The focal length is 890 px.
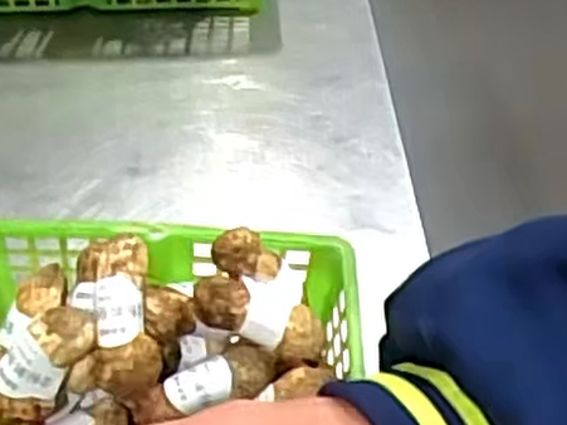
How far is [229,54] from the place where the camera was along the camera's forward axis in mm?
720

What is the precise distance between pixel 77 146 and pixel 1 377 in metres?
0.246

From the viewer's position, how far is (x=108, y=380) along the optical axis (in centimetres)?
42.9

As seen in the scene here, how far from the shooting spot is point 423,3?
1.822 metres

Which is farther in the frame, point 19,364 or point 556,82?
point 556,82

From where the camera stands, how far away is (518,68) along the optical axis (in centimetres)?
174.8

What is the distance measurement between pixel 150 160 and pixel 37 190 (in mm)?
85

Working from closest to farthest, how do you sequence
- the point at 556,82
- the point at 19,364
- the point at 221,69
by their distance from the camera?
1. the point at 19,364
2. the point at 221,69
3. the point at 556,82

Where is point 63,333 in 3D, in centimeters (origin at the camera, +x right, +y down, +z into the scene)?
(-10.6, 5.8, 42.7)

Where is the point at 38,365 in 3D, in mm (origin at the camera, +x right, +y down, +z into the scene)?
(-119, 74, 432)

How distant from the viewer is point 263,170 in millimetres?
649

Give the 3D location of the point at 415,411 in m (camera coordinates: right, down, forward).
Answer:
(0.039, 0.059, 0.274)

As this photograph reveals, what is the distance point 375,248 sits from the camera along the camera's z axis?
0.653 metres

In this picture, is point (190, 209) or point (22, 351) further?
point (190, 209)

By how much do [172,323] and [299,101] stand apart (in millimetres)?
287

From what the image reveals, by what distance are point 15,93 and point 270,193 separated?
0.210 meters

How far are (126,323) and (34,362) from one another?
48 mm

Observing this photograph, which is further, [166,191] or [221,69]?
[221,69]

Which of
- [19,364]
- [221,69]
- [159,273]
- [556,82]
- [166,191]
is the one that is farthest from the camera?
[556,82]

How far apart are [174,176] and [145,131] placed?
0.049 metres

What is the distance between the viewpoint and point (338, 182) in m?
0.657

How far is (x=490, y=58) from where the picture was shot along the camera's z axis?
5.765 feet

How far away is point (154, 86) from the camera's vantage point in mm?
691
